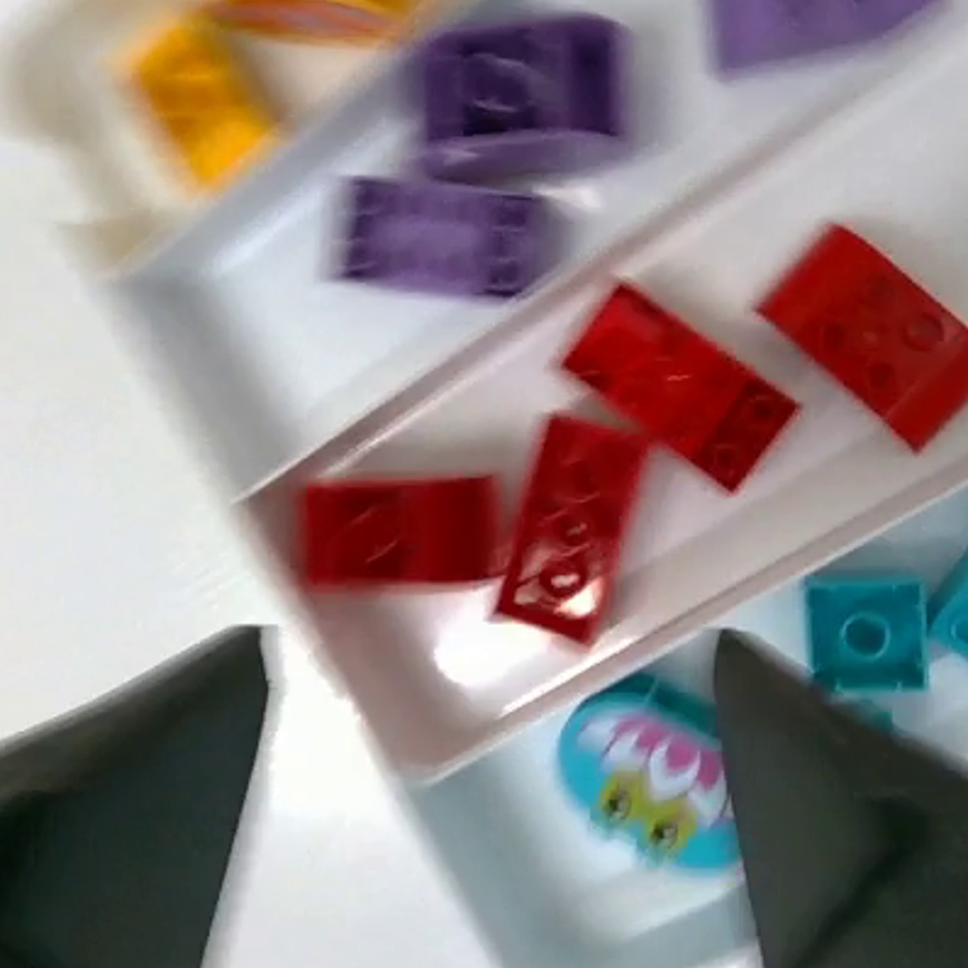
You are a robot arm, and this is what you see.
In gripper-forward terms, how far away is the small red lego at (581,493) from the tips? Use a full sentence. The along-axis distance from the fingertips to the small red lego at (581,493) works out to 0.106 m.
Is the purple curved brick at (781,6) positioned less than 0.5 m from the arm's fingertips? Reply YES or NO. YES.
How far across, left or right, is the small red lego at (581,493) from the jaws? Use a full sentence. Taken left-right from the claw, the small red lego at (581,493) is located 0.022 m to the right.
